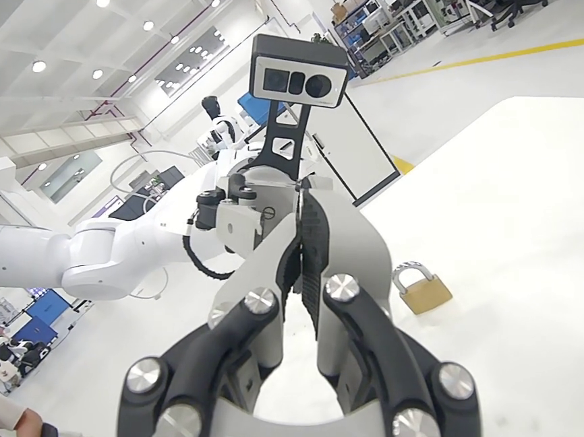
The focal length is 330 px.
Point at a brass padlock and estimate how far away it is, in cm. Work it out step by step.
Position in the image: (422, 289)
Edge pixels: (402, 299), (435, 274)
Apparent size = √((435 − 402)² + (299 − 274)²) = 41 px
Actual size ≈ 4.2 cm
Distance from the camera = focal length × actual size / apparent size = 330 × 4.2 / 41 = 33.8 cm
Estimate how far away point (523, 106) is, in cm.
50.5
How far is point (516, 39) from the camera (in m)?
2.478
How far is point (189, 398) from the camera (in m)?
0.065
